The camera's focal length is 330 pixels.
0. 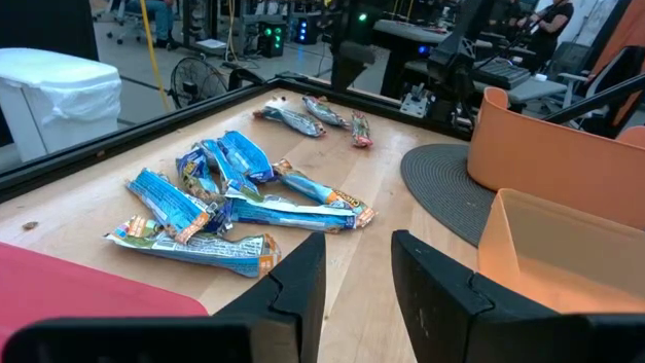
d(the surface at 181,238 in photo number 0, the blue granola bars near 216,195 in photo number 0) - 5.7 cm
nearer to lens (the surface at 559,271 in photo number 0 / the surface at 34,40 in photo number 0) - The surface at 559,271 in photo number 0
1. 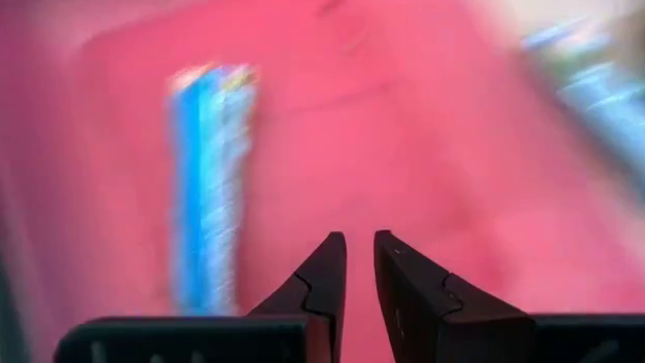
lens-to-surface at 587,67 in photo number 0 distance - 350.6 cm
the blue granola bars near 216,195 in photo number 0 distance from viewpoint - 31.4 cm
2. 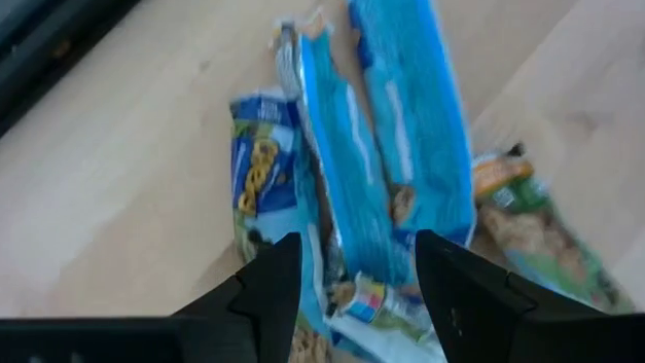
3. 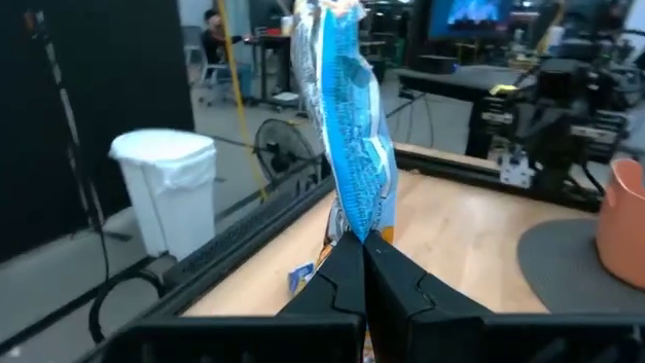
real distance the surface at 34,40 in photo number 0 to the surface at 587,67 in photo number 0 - 465.1 cm
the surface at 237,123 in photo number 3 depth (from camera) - 377.3 cm
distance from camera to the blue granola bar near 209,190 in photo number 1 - 17.0 cm
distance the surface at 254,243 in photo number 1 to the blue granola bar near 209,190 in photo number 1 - 3.5 cm
